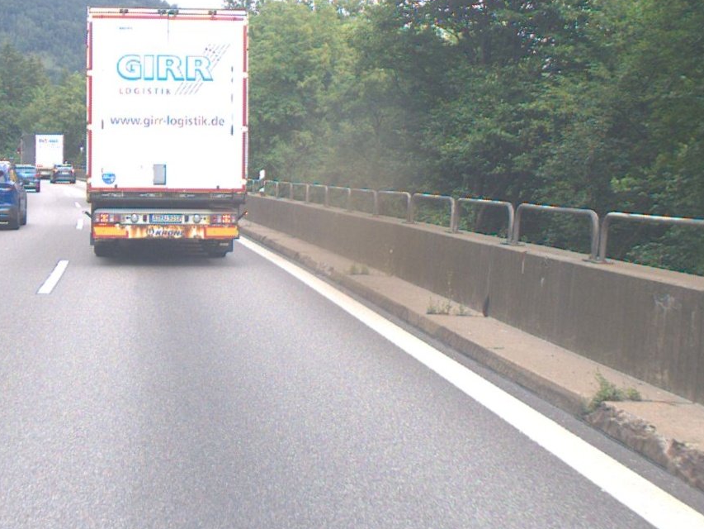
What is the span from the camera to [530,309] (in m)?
12.6

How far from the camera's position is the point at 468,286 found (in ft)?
48.6

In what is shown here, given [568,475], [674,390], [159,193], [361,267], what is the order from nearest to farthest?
[568,475], [674,390], [361,267], [159,193]

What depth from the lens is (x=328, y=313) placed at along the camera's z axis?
14952 mm

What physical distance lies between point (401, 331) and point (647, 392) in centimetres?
475

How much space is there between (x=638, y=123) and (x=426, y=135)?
9.24 m

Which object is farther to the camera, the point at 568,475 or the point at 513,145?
the point at 513,145

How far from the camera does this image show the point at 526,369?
1019cm

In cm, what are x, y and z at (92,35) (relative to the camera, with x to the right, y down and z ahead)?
(-393, -330, 1984)

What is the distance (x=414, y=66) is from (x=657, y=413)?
34478mm

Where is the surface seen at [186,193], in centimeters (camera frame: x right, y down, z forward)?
(-253, -103, 2026)

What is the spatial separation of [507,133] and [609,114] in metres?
2.28

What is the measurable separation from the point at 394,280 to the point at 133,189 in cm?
468

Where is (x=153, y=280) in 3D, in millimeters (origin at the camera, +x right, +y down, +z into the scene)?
(-2791, 226, 18644)

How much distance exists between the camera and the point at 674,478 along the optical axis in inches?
281

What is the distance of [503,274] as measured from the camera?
1349 centimetres

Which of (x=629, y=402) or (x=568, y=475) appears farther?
(x=629, y=402)

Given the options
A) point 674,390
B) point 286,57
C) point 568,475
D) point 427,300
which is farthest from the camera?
point 286,57

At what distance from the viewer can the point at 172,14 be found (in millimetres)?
20018

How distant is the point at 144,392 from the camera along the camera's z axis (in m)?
9.28

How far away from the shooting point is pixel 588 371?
392 inches

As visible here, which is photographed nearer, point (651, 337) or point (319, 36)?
point (651, 337)

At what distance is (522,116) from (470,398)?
22400mm
